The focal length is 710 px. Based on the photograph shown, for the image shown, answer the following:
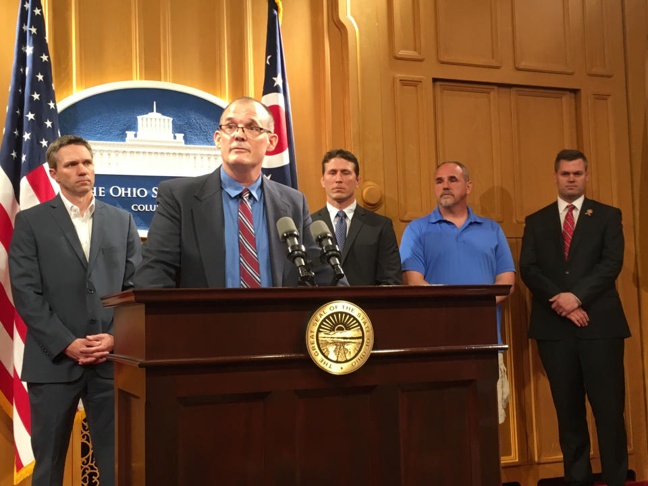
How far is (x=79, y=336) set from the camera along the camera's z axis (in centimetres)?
318

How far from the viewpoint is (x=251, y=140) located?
2436 mm

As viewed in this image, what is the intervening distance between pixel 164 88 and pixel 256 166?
1.99 meters

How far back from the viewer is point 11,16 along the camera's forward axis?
3.98 meters

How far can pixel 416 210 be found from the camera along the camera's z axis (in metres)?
4.52

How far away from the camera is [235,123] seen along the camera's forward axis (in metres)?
2.44

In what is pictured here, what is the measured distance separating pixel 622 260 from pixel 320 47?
87.4 inches

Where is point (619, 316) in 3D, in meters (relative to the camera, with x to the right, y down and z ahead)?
(1.65, 0.41, 4.00)

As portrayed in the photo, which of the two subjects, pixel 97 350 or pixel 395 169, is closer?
pixel 97 350

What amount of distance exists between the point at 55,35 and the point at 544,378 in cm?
367

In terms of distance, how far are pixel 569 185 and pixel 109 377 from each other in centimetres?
279

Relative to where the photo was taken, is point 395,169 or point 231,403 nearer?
point 231,403

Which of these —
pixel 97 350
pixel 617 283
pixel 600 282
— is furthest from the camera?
pixel 617 283

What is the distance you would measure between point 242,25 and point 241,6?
5.0 inches

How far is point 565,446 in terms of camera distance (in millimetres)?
3967

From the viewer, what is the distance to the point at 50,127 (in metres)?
3.76

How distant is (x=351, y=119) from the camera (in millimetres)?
4375

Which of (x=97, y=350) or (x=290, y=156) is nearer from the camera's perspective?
(x=97, y=350)

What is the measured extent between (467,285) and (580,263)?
7.55 feet

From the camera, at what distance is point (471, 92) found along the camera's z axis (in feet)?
15.7

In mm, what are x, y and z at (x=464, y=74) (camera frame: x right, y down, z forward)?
(929, -1112, 4719)

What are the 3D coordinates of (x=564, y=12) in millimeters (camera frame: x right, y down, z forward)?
(1665, -1595, 4945)

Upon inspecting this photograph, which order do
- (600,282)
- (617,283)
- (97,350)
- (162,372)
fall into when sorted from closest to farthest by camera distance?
1. (162,372)
2. (97,350)
3. (600,282)
4. (617,283)
